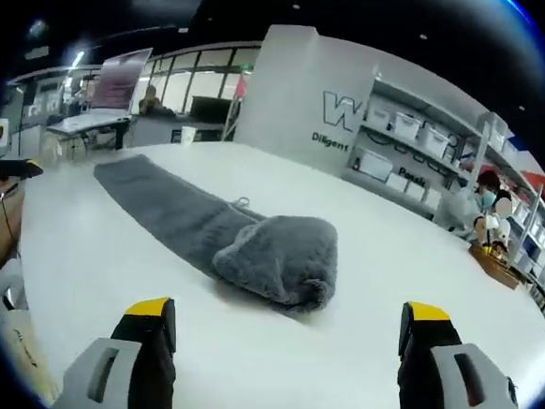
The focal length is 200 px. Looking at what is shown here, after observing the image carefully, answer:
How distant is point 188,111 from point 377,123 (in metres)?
3.548

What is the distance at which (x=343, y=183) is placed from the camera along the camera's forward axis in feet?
3.103

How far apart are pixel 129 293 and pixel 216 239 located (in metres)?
0.148

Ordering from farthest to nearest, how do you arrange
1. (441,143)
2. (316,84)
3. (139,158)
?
(316,84) > (441,143) > (139,158)

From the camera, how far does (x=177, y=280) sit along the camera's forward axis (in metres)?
0.196

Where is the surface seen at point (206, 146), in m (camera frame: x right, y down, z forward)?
(-0.326, -0.288, 0.911)

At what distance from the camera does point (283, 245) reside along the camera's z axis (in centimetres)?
24.0

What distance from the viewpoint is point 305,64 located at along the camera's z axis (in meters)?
2.243

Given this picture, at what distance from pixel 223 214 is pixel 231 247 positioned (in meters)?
0.134

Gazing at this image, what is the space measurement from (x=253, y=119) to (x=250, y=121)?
5.2 cm

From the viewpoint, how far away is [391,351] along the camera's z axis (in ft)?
0.509

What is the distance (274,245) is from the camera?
0.776ft

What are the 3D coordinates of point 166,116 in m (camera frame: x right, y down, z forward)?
(-1.424, -1.185, 2.181)

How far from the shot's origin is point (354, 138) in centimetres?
181.1

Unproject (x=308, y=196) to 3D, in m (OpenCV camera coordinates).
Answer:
(0.109, -0.026, 0.595)

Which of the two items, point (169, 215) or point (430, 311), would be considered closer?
point (430, 311)

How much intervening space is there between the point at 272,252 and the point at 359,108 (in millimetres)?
2667

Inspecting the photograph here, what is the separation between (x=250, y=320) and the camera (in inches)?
6.95

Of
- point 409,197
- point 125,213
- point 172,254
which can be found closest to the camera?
point 172,254

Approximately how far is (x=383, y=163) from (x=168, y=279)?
91.47 inches

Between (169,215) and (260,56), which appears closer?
(169,215)

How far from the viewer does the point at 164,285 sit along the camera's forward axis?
0.182 m

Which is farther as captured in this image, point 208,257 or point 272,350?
point 208,257
